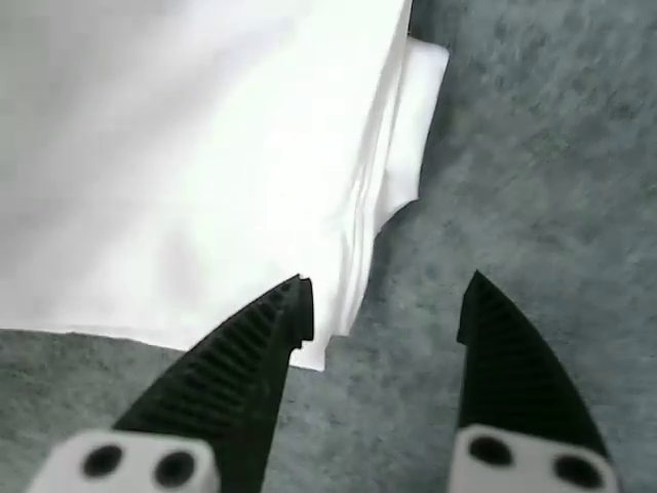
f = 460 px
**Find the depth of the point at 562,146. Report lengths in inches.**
6.5

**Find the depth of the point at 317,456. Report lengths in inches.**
9.3

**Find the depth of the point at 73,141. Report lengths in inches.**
6.9

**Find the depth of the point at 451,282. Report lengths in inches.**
7.5

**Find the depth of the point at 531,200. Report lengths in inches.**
6.9

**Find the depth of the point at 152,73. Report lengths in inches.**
6.5

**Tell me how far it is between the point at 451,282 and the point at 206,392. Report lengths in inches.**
4.9

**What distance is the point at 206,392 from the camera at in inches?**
3.6

